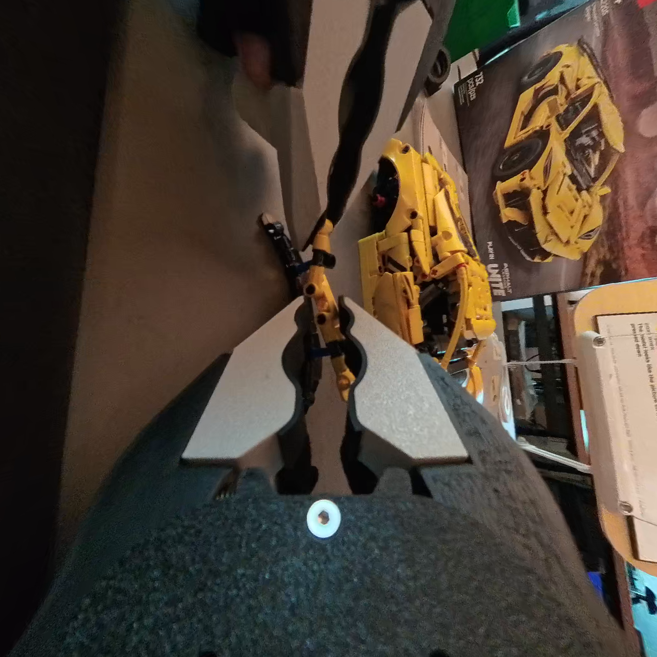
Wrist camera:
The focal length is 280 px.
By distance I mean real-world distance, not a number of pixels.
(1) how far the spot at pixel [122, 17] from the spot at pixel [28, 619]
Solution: 7.9 inches
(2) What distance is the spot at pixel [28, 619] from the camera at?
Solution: 2.7 inches
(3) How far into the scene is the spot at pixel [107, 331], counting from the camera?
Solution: 3.8 inches
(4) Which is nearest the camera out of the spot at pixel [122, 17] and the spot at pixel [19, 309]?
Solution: the spot at pixel [19, 309]
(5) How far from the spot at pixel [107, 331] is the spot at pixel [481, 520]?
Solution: 4.7 inches
